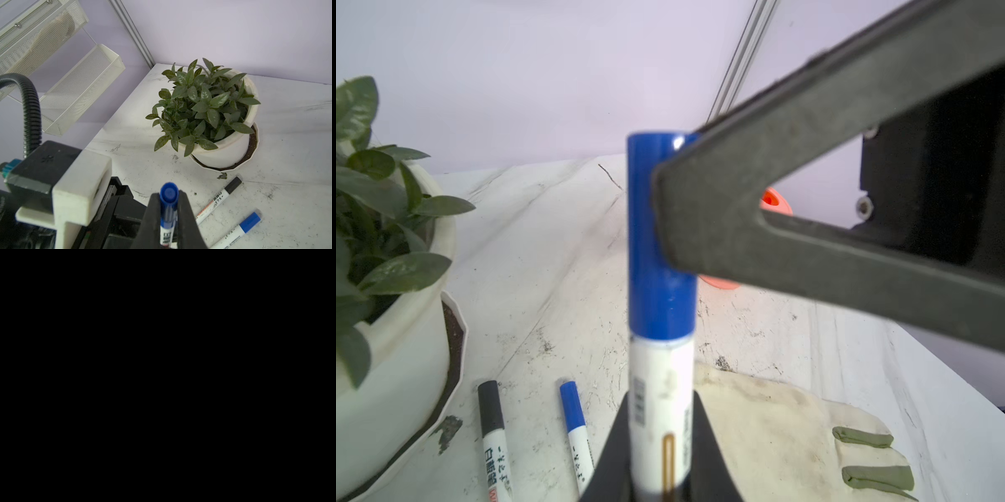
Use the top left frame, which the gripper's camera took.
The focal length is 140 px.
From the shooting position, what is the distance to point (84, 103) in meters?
0.476

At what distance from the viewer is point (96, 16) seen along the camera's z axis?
20.71 inches

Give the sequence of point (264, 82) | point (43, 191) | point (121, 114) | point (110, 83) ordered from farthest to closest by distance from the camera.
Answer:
point (121, 114) → point (110, 83) → point (264, 82) → point (43, 191)

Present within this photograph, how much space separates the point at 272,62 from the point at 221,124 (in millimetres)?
281

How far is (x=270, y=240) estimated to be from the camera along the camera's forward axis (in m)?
0.225

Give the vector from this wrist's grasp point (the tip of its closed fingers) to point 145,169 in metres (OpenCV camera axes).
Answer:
(-0.059, 0.073, 0.314)

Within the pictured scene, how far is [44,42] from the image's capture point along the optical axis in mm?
366

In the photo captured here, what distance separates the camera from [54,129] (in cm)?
44.1

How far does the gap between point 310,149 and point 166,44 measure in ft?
1.752

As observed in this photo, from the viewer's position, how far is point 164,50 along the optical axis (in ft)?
1.967

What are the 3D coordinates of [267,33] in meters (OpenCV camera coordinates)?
(0.223, -0.187, 0.298)

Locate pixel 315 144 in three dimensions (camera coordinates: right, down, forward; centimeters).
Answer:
(27.3, 3.5, 25.3)

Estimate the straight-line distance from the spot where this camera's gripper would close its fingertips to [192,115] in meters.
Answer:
0.140

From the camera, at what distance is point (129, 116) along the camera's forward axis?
0.578 meters

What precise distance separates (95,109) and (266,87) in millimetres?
645

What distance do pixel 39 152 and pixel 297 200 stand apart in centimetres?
34.3

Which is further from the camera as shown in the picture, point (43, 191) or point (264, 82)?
point (264, 82)

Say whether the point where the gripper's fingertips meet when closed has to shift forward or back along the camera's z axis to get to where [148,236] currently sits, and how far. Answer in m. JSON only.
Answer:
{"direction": "back", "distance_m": 0.034}

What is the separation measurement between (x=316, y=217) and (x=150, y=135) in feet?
1.281

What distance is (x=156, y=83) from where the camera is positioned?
609 mm

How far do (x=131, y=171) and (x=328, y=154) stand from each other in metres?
0.439

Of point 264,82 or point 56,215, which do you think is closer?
point 56,215

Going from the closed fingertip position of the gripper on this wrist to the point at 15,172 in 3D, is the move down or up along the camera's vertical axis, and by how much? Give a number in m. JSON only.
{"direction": "up", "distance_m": 0.025}

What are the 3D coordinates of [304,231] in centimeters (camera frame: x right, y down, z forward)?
(21.0, 15.1, 21.2)

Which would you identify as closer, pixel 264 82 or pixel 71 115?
pixel 264 82

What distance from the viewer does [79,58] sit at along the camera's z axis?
52.7 centimetres

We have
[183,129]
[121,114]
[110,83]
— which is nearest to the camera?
[183,129]
